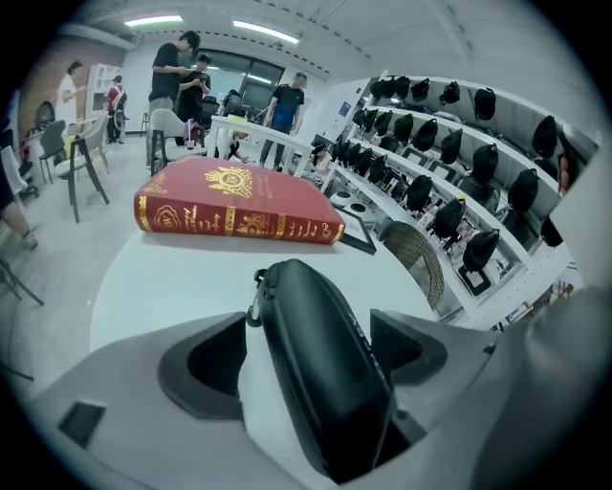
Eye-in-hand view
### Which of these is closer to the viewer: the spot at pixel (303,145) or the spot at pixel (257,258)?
spot at pixel (257,258)

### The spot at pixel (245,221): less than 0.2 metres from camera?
yes

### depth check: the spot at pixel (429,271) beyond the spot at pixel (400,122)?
no

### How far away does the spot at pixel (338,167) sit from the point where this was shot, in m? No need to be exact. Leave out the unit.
1.60

